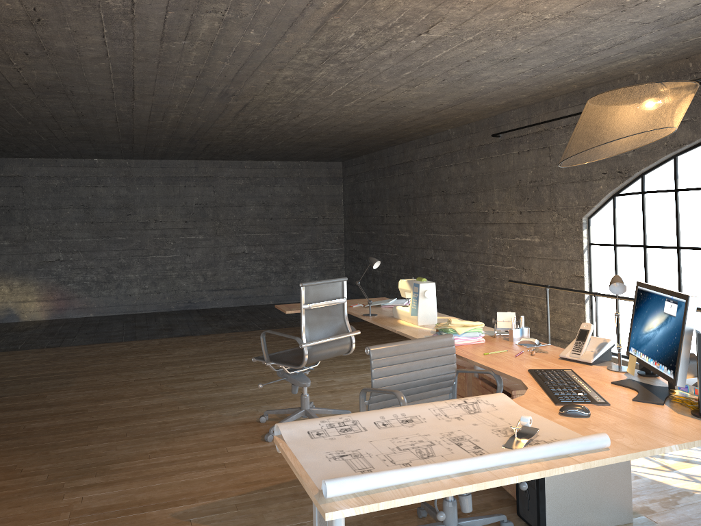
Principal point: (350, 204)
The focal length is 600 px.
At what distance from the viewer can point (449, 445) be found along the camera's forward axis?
5.84 ft

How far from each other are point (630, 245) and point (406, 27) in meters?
2.78

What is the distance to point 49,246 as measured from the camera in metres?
9.75

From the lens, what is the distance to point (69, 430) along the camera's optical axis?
4.17m

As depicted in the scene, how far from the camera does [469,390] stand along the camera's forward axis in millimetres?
3365

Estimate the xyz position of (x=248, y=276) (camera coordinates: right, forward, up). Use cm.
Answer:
(-183, 1082, -129)

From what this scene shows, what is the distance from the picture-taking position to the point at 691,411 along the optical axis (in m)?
2.00

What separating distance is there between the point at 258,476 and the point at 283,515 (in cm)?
49

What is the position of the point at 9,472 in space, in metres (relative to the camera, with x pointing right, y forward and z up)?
(-1.97, 3.48, -1.54)

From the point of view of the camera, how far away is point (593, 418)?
199cm

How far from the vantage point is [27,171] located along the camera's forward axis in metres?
9.68

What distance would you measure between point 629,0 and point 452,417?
2.37 m

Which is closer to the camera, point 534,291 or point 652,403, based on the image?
point 652,403

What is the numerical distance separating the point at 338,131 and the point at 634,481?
207 inches

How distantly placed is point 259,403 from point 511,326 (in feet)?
7.64

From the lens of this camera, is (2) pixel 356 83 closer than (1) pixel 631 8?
No

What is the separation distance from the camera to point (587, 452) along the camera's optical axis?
171cm

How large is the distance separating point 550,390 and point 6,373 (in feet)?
18.0

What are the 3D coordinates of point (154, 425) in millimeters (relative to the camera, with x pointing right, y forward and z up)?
(-1373, 4231, -1550)

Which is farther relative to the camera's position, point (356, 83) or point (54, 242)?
point (54, 242)

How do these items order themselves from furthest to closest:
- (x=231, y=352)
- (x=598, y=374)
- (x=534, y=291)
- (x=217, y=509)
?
(x=231, y=352) → (x=534, y=291) → (x=217, y=509) → (x=598, y=374)

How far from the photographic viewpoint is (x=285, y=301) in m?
11.0

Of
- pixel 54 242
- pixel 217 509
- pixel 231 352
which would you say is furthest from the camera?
pixel 54 242
